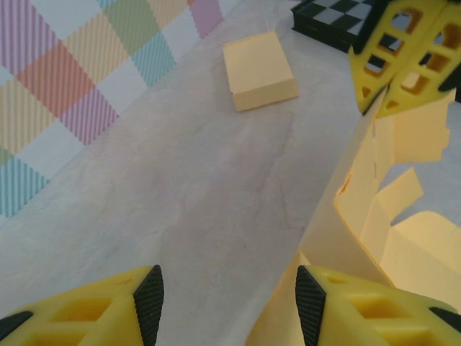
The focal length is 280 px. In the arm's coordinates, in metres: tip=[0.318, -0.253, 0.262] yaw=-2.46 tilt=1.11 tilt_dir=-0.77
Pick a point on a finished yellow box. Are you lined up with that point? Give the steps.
Finished yellow box: at (260, 75)
Where the gripper would land if lowered straight down: below the image
Gap right in the image ~ 0.011 m
Gap up in the image ~ 0.379 m
Image right, in the arm's axes = (cos(yaw), sin(yaw)) = (cos(-2.46), sin(-2.46)) = (-0.777, -0.630)
Image up, in the arm's axes = (-sin(yaw), cos(yaw)) = (0.630, -0.777)
Move = gap right * image right + gap up * image up = 0.011 * (-0.777, -0.630) + 0.379 * (0.630, -0.777) = (0.230, -0.301) m
New position = tip + move = (0.318, -0.253) + (0.230, -0.301) = (0.548, -0.554) m
Distance to move = sqrt(0.230**2 + (-0.301)**2) = 0.379 m
Lined up (within 0.02 m)? 0.379 >= 0.02, so no
